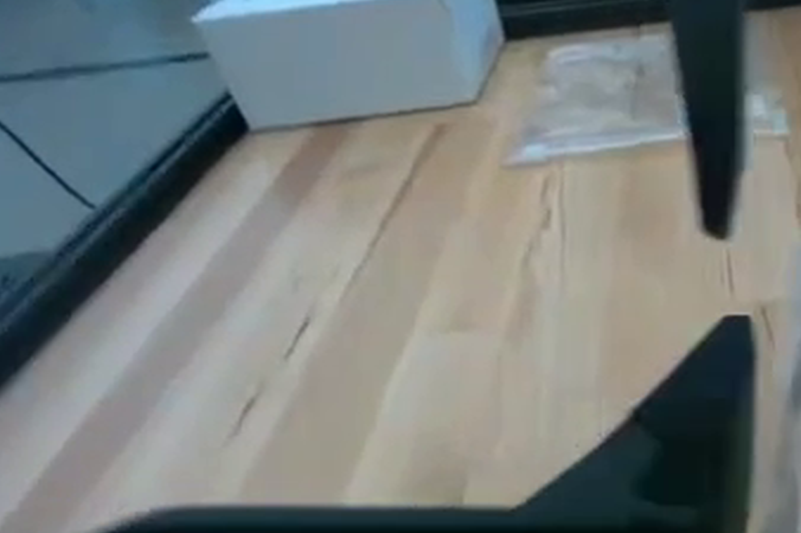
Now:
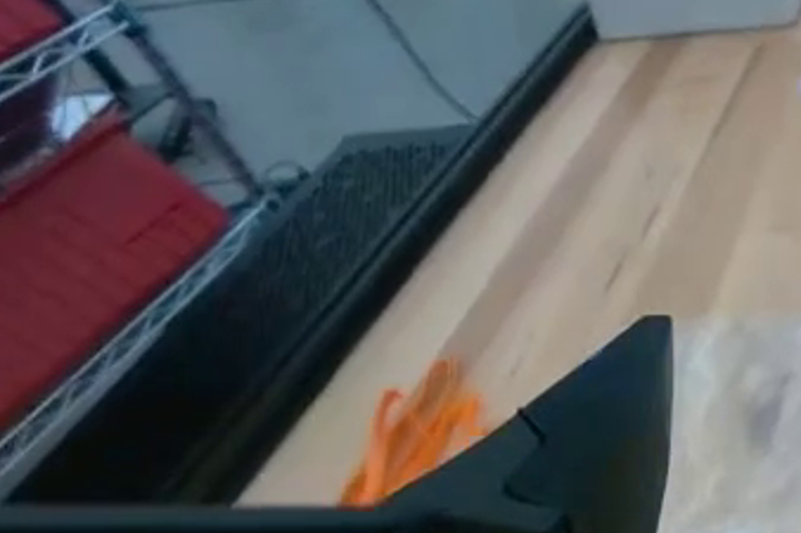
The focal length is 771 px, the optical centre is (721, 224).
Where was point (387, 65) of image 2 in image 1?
[16, 178]
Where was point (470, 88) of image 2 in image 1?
hidden
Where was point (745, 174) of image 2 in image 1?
[416, 269]
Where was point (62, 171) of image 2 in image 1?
out of view
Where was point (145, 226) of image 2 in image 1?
out of view
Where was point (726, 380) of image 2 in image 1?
hidden
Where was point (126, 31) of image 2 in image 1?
out of view
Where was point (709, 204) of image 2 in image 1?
[372, 310]
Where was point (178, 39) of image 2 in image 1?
out of view
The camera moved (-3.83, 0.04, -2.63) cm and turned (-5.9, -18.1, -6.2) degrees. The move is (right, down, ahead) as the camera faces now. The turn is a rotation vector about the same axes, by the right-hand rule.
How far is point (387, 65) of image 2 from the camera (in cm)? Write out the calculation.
Same point in image 1: (16, 178)
Lens distortion: too large to triangulate
Depth by eye ≈ 252.5 cm
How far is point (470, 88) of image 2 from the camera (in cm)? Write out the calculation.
Same point in image 1: hidden, so can't triangulate
Depth by eye ≈ 224.3 cm
